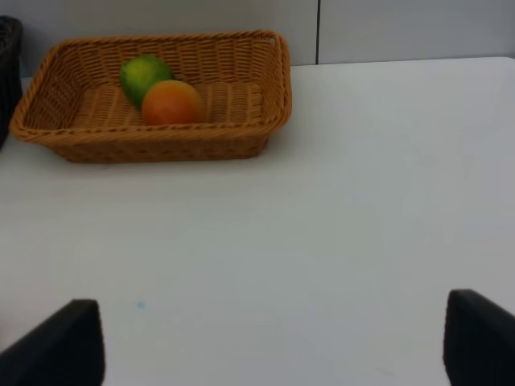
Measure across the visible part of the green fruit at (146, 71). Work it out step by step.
Real span ≈ 5.6 cm
Edge pixels: (124, 92), (160, 60)
Apparent span = sqrt((160 - 124)^2 + (92 - 60)^2) = 48 px
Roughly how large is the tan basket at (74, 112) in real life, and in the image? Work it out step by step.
Real span ≈ 29.3 cm
Edge pixels: (18, 105), (291, 92)
Apparent span = sqrt((291 - 18)^2 + (105 - 92)^2) = 273 px
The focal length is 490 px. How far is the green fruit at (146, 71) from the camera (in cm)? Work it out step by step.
Depth = focal length * real span / apparent span = 490 * 5.6 / 48 = 57.2 cm
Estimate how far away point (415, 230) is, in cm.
47.2
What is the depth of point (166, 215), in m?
0.499
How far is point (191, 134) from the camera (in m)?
0.488
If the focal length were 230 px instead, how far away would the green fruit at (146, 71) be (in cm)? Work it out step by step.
Depth = focal length * real span / apparent span = 230 * 5.6 / 48 = 26.8 cm
